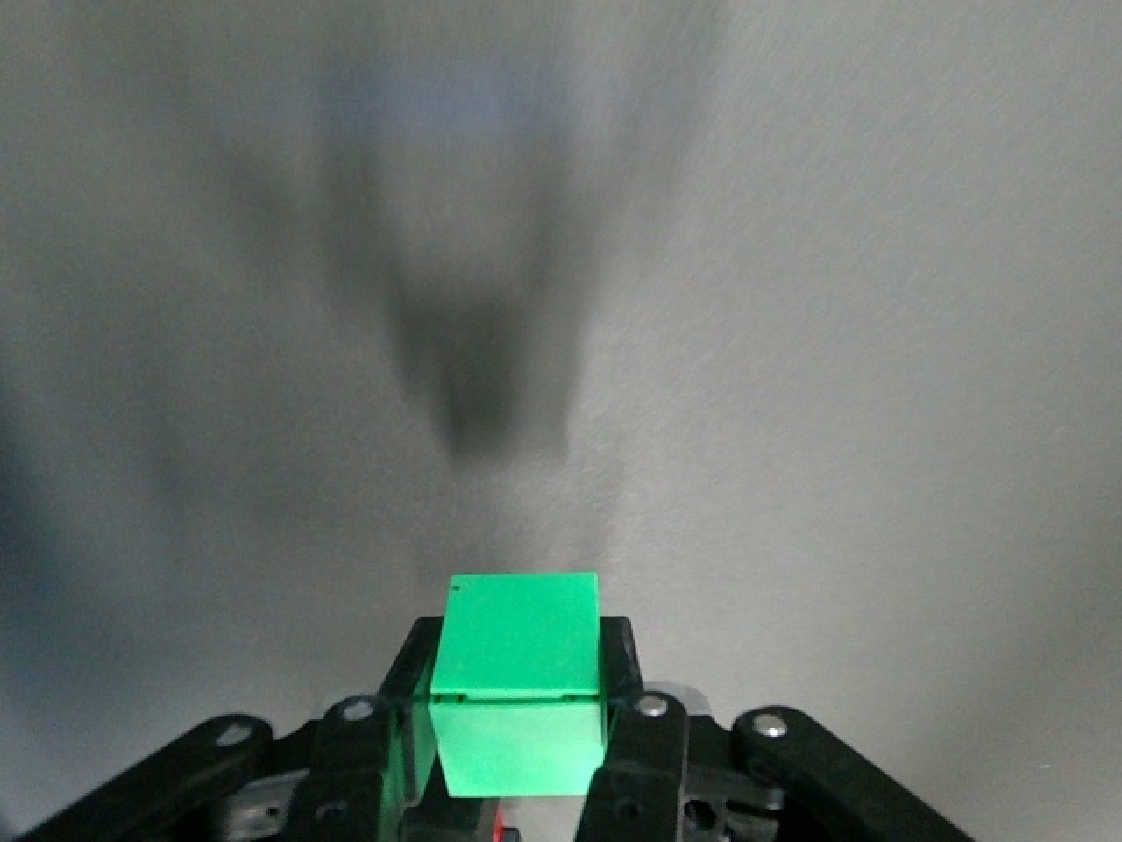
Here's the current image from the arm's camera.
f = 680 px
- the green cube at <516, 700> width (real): 3 cm
